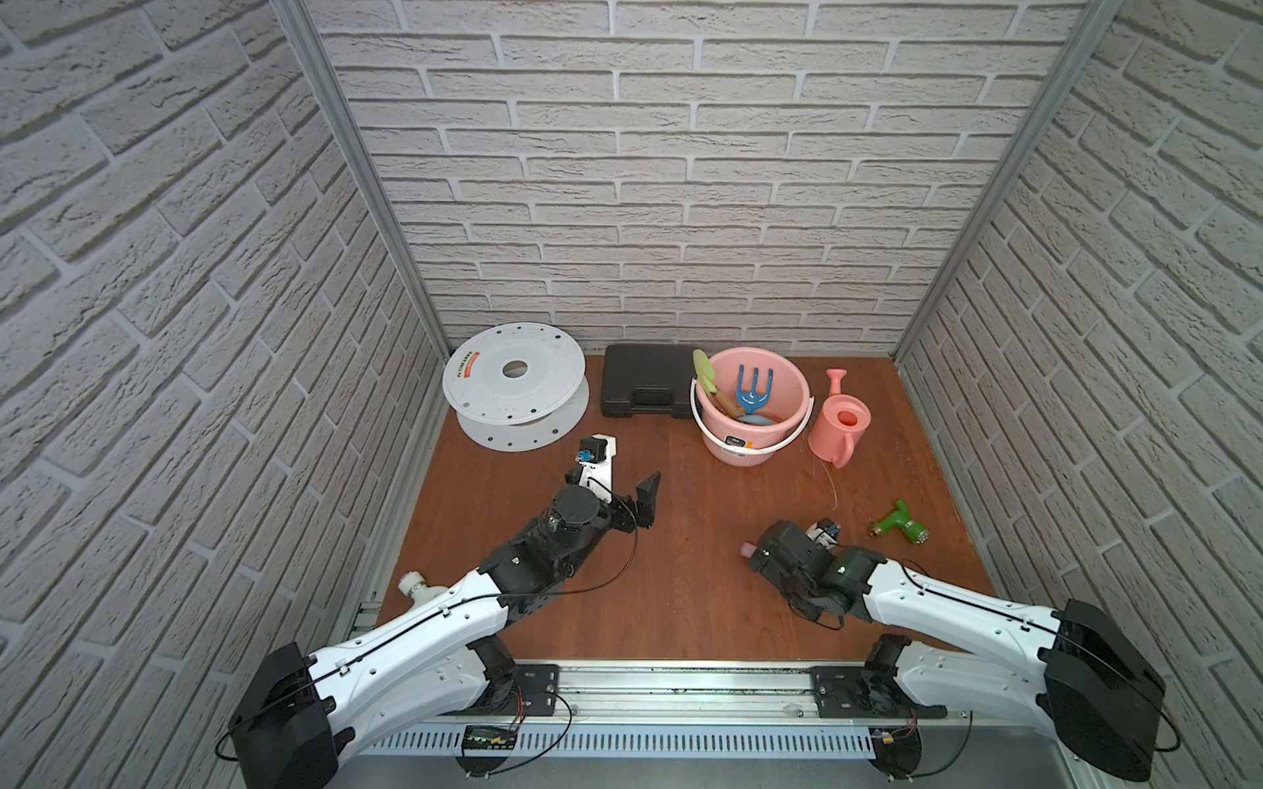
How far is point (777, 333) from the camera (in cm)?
121.5
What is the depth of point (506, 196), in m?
0.944
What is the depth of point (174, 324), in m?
0.540
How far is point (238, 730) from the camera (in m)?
0.436
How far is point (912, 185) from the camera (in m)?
0.924
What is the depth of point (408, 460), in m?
1.078
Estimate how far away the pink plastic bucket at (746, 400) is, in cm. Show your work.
Physical size ≈ 24.7 cm
Edges: (703, 443), (788, 358)
Size in the image = sqrt((788 - 703)^2 + (443 - 358)^2) = 120 px
Focal length ≈ 480 px
Depth = focal length * physical size / size in the image = 480 * 24.7 / 120 = 98.8 cm
